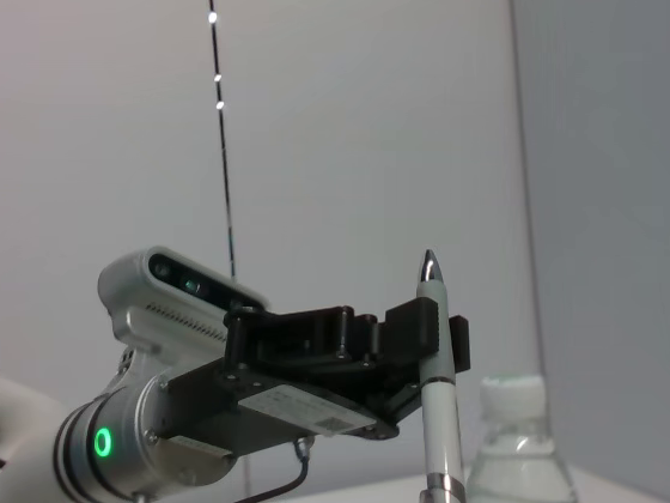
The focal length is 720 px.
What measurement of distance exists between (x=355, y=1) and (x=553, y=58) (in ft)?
0.77

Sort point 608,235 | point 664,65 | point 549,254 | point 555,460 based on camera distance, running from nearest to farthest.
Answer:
point 555,460
point 664,65
point 608,235
point 549,254

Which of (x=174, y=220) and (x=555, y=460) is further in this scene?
(x=174, y=220)

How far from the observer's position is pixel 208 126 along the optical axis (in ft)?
2.66

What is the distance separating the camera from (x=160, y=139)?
0.80 m

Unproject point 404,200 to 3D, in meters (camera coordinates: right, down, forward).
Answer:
(0.082, -0.060, 0.845)

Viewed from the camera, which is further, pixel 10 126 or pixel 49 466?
pixel 10 126

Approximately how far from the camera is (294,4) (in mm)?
837

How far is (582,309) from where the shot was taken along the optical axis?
773 millimetres

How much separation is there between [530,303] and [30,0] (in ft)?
2.12

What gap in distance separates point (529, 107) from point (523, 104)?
0.040 ft

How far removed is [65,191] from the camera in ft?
2.54

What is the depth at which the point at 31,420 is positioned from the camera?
1.686 feet

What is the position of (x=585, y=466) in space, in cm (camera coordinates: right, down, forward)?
(27.2, 23.3, 78.2)

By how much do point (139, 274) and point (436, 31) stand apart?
2.076 feet

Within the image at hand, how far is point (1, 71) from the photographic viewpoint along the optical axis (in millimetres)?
770

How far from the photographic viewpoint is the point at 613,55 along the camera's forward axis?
2.310 ft

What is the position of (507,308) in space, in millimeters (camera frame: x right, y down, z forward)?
(206, 68, 858)

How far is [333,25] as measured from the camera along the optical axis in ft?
2.77

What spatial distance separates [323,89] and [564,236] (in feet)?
1.04

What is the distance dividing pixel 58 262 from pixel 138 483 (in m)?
0.51

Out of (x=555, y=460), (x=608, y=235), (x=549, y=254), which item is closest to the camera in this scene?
(x=555, y=460)
